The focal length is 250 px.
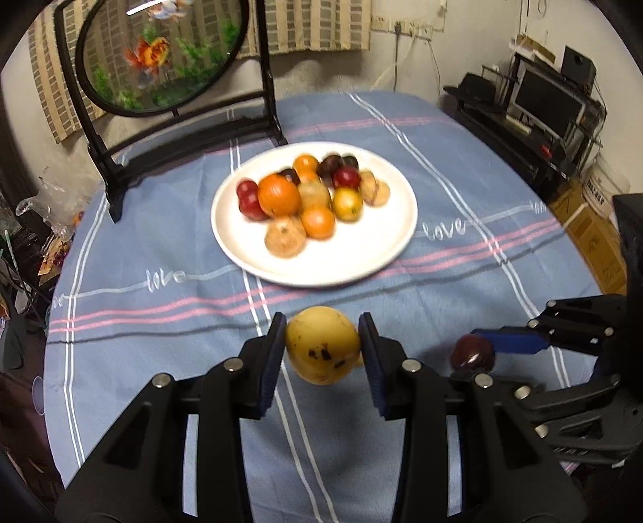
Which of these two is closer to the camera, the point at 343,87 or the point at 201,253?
the point at 201,253

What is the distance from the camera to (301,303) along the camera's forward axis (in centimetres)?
24.3

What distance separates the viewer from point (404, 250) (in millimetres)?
280

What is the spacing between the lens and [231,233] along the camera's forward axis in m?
0.278

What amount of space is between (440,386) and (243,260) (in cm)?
21.7

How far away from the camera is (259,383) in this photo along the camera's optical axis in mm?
73

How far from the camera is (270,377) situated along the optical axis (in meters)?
0.082

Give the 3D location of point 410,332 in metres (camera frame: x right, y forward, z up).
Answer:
(0.088, 0.225, -0.077)

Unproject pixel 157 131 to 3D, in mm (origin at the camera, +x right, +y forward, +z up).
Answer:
(-284, 320, 214)

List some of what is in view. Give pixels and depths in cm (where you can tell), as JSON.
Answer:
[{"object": "worktop", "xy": [160, 314], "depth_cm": 23.1}, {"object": "white plate", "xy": [361, 265]}, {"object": "yellow fruit", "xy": [322, 344], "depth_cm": 9.9}, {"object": "black-framed round screen", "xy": [160, 52]}]

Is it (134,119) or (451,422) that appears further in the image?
(134,119)

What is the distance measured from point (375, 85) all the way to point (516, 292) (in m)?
1.097

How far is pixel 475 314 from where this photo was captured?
22.6 centimetres

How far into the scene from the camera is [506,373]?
185 millimetres

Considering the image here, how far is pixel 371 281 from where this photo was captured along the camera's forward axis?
10.06 inches

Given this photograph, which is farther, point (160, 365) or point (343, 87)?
point (343, 87)

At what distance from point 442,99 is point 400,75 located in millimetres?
327

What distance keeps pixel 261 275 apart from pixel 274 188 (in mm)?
93
